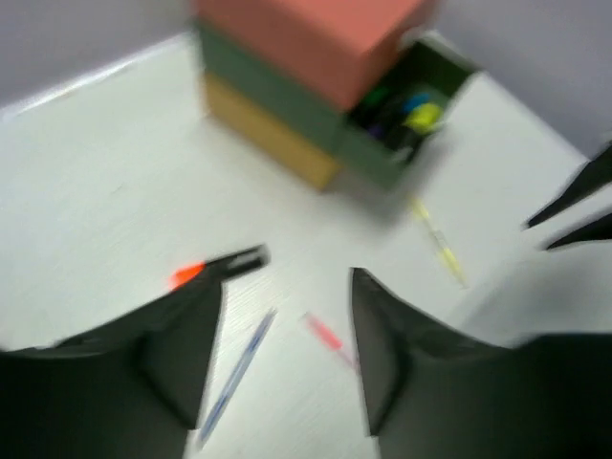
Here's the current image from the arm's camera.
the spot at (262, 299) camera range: 16.8 inches
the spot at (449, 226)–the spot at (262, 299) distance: 10.6 inches
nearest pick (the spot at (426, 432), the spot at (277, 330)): the spot at (426, 432)
